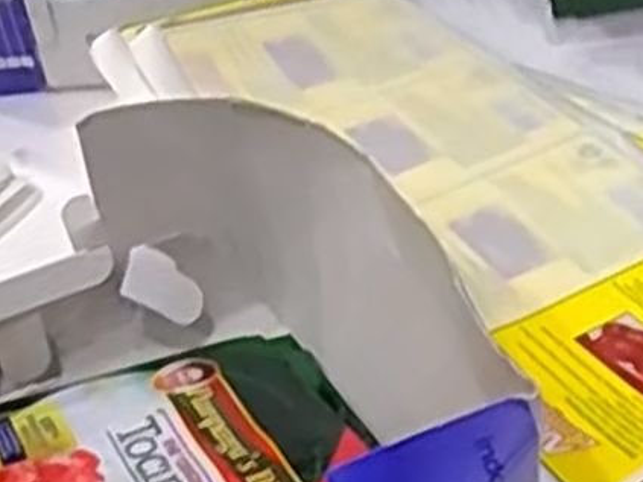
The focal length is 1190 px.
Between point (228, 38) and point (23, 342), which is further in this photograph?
point (228, 38)

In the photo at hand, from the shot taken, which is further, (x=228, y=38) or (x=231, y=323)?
(x=228, y=38)

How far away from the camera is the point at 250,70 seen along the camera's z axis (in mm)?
597

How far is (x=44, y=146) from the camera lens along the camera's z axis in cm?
61.4

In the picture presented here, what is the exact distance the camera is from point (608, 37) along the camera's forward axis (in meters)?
0.688

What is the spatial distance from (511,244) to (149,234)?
0.147 m

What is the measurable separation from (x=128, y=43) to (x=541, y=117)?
213 mm

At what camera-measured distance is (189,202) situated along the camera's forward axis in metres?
0.476

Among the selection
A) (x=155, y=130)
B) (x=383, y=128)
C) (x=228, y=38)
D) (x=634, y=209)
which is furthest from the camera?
(x=228, y=38)

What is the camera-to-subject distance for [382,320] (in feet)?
1.381

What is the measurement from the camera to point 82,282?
0.464 m

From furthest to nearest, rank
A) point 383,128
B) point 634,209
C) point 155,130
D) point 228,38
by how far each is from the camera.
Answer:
point 228,38, point 383,128, point 634,209, point 155,130

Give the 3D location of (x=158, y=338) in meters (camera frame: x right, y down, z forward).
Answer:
(-0.069, 0.041, 0.507)

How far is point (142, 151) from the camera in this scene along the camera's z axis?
45.7cm

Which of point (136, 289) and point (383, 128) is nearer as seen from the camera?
point (136, 289)

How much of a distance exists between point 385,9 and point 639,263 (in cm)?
24.2

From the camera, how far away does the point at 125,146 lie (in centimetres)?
45.5

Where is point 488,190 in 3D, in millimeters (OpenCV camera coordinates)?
(73, -22, 516)

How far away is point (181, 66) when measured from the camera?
599 mm

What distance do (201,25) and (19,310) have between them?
220 millimetres

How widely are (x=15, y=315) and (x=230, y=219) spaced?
0.092 m

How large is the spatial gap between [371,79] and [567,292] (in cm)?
17.8

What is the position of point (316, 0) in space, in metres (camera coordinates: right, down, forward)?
(-0.002, -0.132, 0.656)
